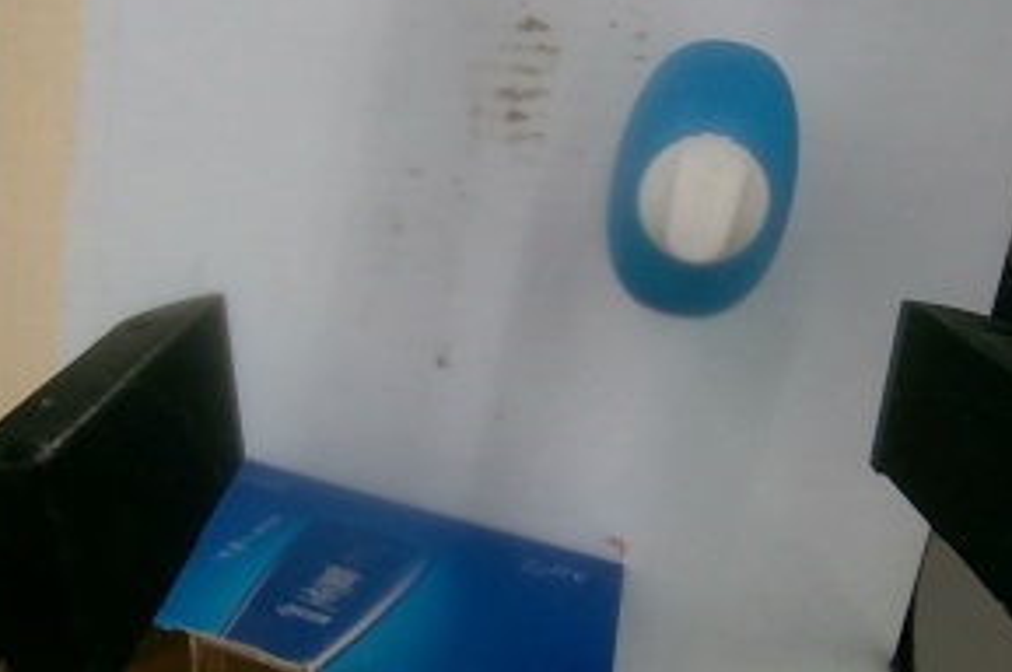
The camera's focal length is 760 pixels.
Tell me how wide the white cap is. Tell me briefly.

Approximately 0.03 m.

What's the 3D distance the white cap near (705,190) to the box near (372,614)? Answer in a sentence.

It's about 0.23 m.

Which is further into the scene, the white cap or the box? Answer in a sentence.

The box lies farther out.

